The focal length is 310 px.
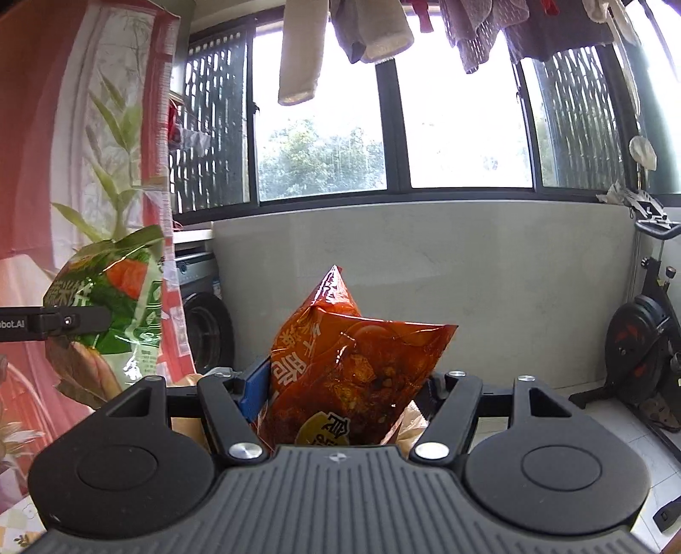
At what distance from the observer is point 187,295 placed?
1198mm

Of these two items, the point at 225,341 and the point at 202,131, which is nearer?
the point at 225,341

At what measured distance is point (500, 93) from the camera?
1298 mm

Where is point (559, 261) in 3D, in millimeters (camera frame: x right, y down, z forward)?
(1061, -100, 1255)

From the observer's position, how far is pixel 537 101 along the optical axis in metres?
1.282

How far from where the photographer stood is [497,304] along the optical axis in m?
1.344

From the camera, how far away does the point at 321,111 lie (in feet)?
4.806

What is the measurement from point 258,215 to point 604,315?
1.888 metres

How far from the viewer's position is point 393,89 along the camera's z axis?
1.388 m

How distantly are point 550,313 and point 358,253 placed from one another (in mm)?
996

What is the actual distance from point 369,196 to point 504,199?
66.7 centimetres

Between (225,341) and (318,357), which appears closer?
(318,357)

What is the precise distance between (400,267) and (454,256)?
0.248 meters

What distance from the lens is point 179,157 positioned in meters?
1.606

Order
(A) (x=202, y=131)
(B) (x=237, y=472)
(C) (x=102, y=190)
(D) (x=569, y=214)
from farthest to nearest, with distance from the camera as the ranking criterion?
(A) (x=202, y=131)
(D) (x=569, y=214)
(C) (x=102, y=190)
(B) (x=237, y=472)

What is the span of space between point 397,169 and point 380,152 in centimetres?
12.0

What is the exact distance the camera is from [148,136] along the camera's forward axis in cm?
68.4

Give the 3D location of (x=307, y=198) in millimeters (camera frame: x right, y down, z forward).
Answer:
(-150, -411, 1530)

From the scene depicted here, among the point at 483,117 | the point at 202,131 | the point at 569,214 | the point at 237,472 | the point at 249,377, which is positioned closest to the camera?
the point at 237,472

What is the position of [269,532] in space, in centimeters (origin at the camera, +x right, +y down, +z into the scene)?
(-1.0, 3.7, 3.6)

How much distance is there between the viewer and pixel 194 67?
5.013ft

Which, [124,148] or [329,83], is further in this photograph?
[329,83]

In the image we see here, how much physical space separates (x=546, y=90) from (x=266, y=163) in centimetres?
166.5
